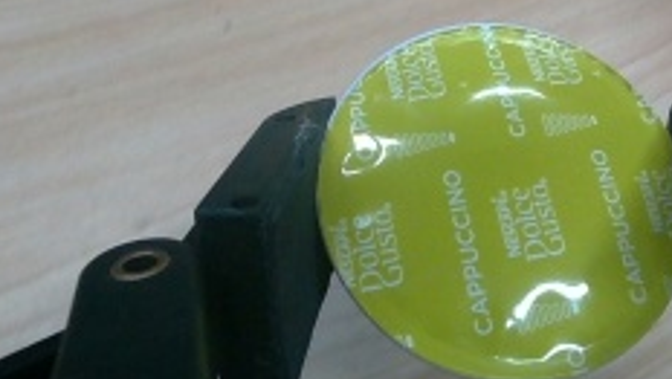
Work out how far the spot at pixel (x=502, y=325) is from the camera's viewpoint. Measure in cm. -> 7.7 centimeters
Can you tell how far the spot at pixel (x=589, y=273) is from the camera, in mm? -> 77 millimeters
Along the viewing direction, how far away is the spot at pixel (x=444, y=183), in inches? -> 3.2 inches
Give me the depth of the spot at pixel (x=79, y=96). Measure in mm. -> 201 millimeters
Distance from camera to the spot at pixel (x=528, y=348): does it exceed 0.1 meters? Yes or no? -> No
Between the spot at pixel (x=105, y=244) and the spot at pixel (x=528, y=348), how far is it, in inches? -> 5.1 inches
